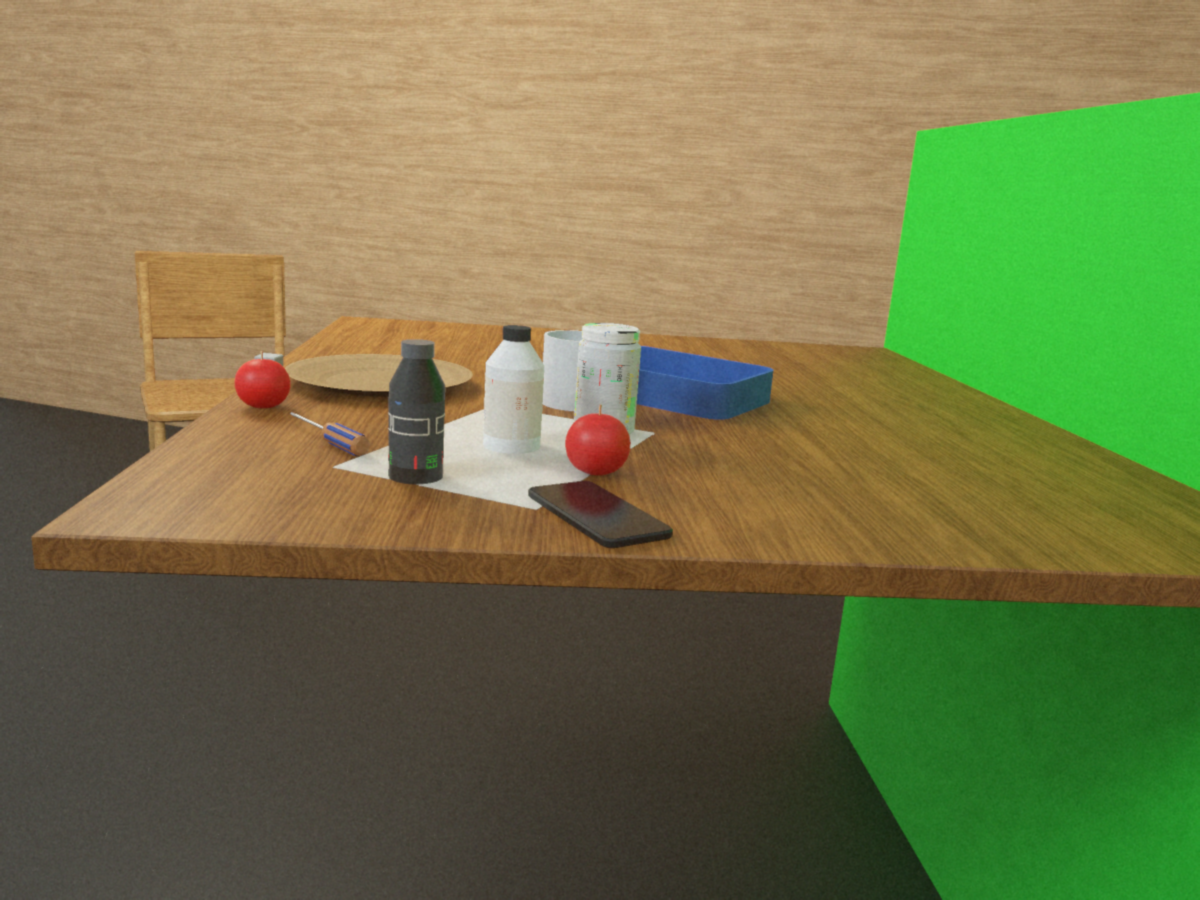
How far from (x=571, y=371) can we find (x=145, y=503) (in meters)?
0.548

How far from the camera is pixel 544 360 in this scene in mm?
1196

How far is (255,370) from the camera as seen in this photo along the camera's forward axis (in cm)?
105.7

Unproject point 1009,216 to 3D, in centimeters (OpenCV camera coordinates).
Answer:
(64.5, -36.8, 145.4)

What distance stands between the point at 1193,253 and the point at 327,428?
38.68 inches

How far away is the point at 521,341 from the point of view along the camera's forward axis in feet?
3.153

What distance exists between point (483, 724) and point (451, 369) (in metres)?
0.968

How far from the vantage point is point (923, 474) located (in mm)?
1010

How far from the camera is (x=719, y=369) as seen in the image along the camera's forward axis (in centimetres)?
136.4

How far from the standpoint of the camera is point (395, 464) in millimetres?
855

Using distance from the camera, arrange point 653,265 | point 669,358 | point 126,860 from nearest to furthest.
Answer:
point 669,358, point 126,860, point 653,265

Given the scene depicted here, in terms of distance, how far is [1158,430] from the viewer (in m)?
1.094

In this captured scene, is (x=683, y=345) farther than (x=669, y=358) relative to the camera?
Yes

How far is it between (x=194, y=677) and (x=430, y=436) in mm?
1535

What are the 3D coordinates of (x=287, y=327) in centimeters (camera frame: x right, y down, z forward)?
(-126.5, -49.6, 373.7)

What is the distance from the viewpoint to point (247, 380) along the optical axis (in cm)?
105.4

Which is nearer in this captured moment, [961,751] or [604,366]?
[604,366]
